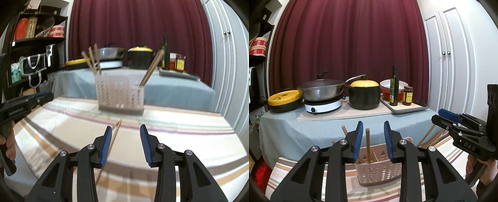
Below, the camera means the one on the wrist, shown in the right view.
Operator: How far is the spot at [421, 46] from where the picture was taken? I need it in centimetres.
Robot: About 78.9 centimetres.
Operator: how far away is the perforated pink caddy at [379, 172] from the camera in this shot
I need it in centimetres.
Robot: I'd say 21.1 centimetres.
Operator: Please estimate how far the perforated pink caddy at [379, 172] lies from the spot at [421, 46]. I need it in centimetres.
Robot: They're about 106.8 centimetres apart.
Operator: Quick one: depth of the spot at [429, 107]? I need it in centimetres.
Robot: Around 103.8 centimetres.
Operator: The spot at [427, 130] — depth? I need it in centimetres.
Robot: It's about 55.1 centimetres away.
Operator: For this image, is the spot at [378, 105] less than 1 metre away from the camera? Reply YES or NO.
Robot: YES.
